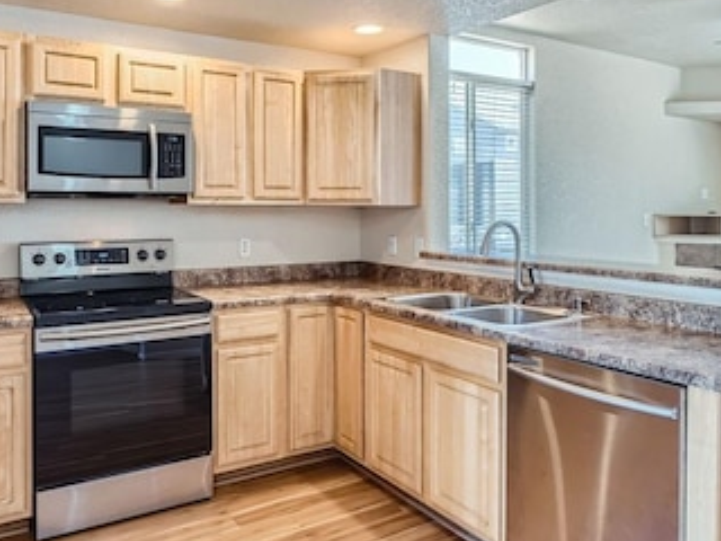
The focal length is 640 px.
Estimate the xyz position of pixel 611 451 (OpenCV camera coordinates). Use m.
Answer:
(0.78, 0.55, 2.17)

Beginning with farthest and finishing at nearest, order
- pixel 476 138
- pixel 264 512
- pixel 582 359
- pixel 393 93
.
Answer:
pixel 476 138
pixel 393 93
pixel 264 512
pixel 582 359

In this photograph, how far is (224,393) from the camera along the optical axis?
125 inches

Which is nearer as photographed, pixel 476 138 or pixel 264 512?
pixel 264 512

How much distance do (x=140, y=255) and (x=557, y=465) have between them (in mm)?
2250

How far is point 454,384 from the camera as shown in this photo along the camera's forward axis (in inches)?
108

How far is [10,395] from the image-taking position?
2.59 m

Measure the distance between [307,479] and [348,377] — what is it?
0.56 meters

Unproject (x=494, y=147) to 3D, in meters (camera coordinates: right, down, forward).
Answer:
(1.02, -0.96, 4.93)

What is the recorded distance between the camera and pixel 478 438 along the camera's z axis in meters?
2.66

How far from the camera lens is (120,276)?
3.34m

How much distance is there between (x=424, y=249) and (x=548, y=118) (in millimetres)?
2073

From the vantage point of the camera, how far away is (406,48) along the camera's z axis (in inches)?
150

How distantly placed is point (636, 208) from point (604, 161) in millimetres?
606

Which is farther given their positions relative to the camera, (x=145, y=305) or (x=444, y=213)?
(x=444, y=213)

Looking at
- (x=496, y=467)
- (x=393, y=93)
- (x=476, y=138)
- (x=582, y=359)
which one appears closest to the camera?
(x=582, y=359)

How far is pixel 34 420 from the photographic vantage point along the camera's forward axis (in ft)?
8.63

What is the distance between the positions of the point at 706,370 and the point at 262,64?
2.86 m

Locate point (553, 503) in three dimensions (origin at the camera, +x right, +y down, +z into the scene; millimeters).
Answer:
(653, 789, 2391)

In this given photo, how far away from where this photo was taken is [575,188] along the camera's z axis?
5394 millimetres

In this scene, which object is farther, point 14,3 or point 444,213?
point 444,213

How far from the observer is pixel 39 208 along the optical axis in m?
3.12

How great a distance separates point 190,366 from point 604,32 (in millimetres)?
3998
